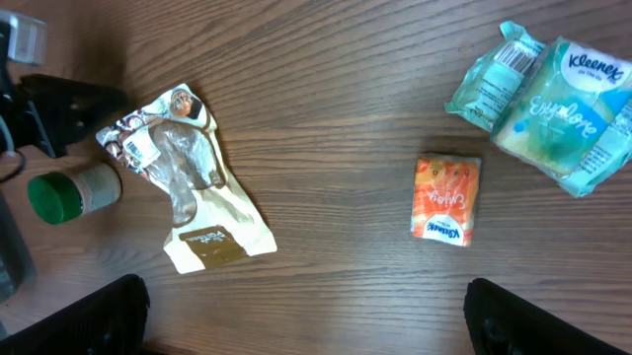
xyz of the green packet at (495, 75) relative to the camera, in cm, axes x right, y down, z forward.

(13.5, -7.5, 23.6)

What move, in cm along the camera axes (x right, y down, z forward), would bring the gripper's fingertips exactly to the green-lidded bottle?

(-30.4, -1.5, 30.8)

If the gripper's fingertips are the origin and the axes are the camera's (x right, y down, z forward), what are the barcode label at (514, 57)'s coordinates in cm?

(14.5, -12.0, 13.3)

